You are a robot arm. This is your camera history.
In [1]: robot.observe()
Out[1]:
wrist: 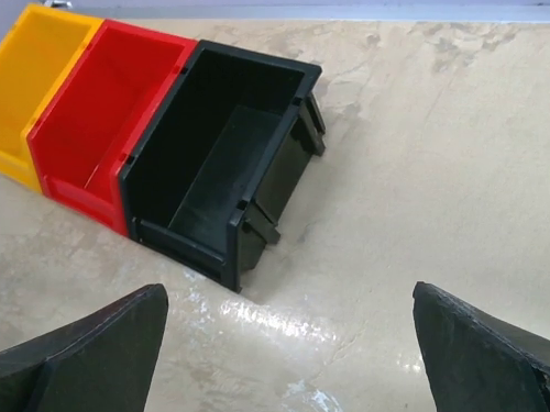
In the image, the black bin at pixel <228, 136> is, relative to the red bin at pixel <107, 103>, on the right.
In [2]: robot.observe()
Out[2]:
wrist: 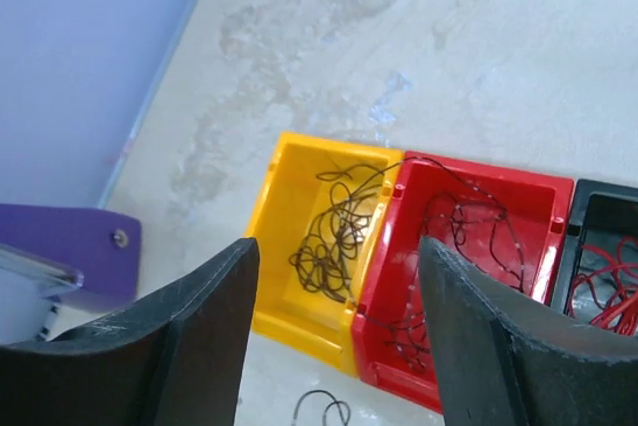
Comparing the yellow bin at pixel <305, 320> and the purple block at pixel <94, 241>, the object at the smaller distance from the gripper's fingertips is the yellow bin.
